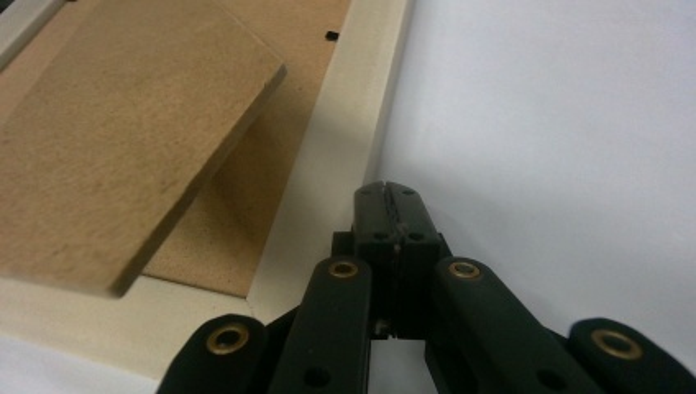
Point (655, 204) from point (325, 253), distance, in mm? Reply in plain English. Around 103 mm, point to point.
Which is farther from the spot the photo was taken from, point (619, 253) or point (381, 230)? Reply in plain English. Point (619, 253), it's more distant.
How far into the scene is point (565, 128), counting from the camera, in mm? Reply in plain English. 127 mm.
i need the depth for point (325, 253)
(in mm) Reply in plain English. Around 101 mm.
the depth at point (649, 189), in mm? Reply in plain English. Around 113 mm.
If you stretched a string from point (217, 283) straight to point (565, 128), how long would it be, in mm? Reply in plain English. Straight line: 129 mm.
